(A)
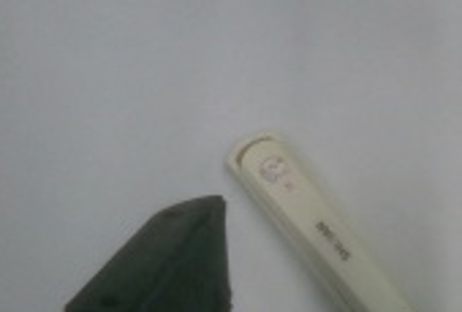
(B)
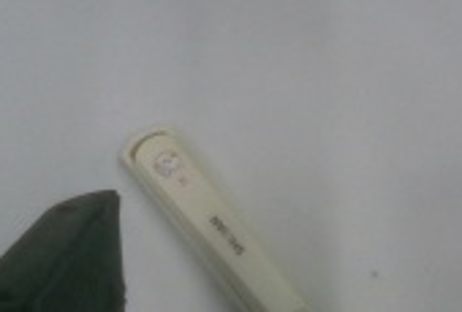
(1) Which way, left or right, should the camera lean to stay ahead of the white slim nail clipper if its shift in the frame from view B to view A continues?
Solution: right
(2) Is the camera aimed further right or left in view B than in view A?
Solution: right
